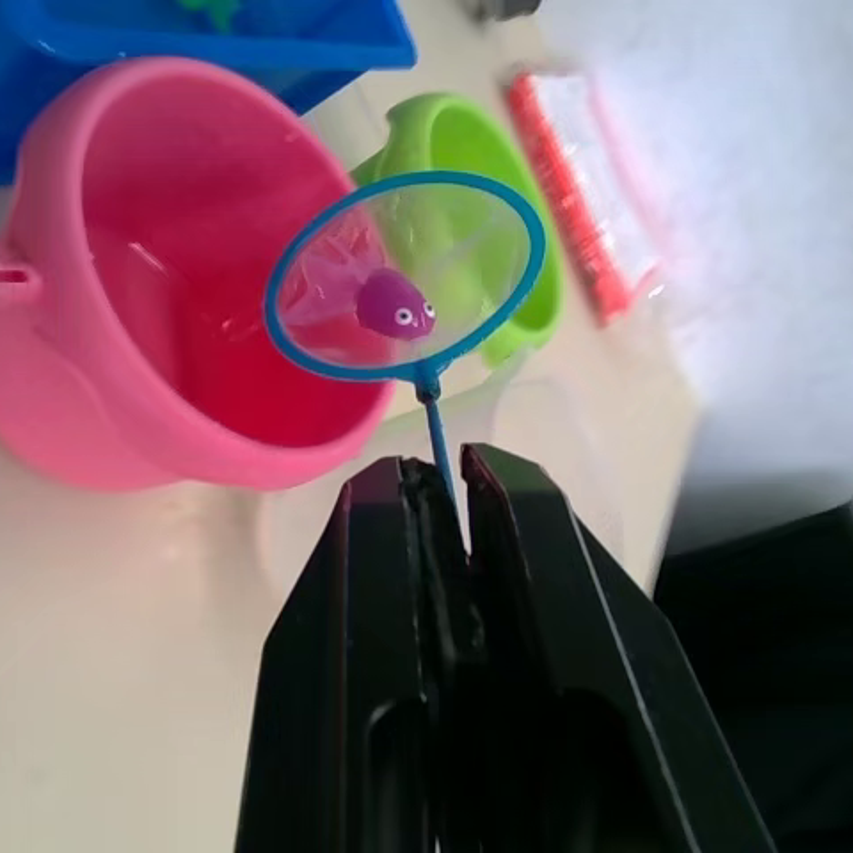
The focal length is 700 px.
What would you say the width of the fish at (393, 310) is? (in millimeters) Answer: Side to side, the width of the fish at (393, 310) is about 22 millimeters.
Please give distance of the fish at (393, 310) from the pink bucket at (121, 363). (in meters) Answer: distance from the fish at (393, 310) to the pink bucket at (121, 363) is roughly 0.066 meters
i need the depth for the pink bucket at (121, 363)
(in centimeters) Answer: The estimated depth of the pink bucket at (121, 363) from the camera is 15.0 centimeters.
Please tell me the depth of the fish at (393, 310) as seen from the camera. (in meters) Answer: The z-distance from the camera to the fish at (393, 310) is 0.177 meters.
